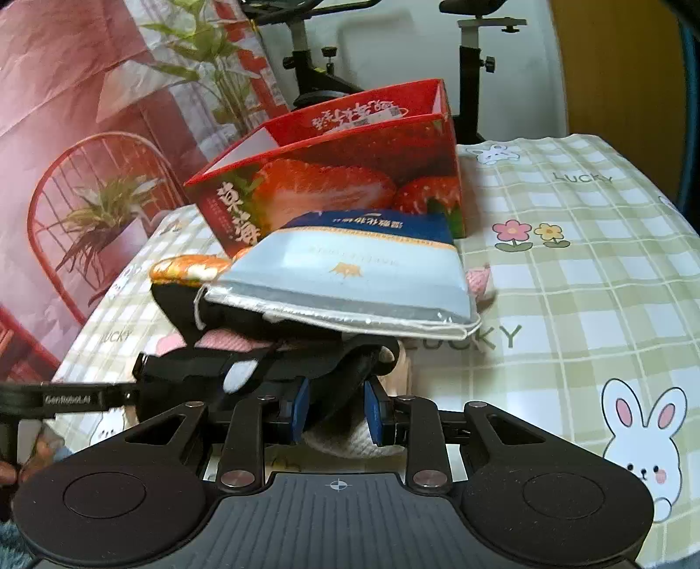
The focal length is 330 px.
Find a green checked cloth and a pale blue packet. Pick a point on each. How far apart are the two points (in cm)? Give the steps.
Green checked cloth: at (594, 259), depth ≈ 22.4 cm
Pale blue packet: at (368, 271), depth ≈ 22.9 cm
Difference across the image ≈ 21.1 cm
Depth difference = 22.9 − 22.4 = 0.5 cm
Total distance = √(difference across the image² + depth difference²) = √(21.1² + 0.5²) = 21.1 cm
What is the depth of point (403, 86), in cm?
38.8
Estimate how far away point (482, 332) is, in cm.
22.4
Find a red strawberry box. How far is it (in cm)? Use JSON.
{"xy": [372, 149], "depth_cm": 26.4}
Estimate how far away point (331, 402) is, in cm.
14.7
